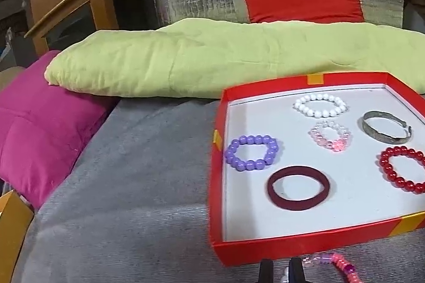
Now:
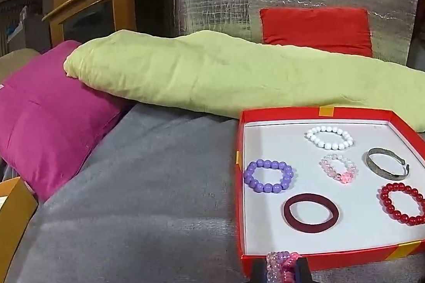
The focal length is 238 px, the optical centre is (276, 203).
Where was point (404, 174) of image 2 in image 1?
[406, 137]
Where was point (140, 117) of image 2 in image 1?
[126, 112]
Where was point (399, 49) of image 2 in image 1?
[392, 15]
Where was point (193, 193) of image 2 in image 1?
[174, 181]
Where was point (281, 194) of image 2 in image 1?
[265, 170]
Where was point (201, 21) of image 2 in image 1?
[184, 11]
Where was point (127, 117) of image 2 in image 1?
[113, 114]
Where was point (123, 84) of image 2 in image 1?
[102, 82]
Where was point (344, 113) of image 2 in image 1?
[335, 79]
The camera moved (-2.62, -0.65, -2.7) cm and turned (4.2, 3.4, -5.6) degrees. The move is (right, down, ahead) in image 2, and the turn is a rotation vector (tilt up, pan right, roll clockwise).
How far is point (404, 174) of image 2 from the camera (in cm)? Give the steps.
In image 1: (406, 137)
Lens distortion: too large to triangulate
Depth by eye ≈ 27.6 cm
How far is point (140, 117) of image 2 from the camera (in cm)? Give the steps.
In image 1: (126, 112)
Lens distortion: too large to triangulate
Depth by eye ≈ 36.9 cm
